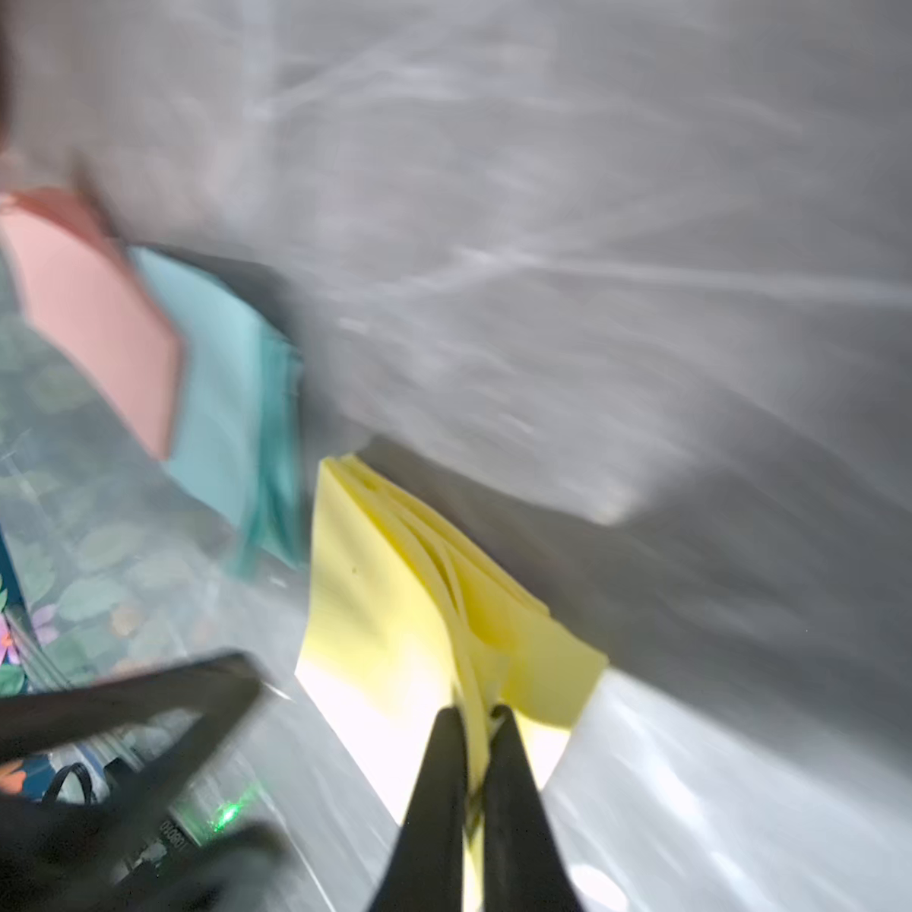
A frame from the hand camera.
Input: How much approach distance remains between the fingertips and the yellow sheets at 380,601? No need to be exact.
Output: Looks like 3 cm.
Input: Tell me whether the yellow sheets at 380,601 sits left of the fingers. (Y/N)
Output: Y
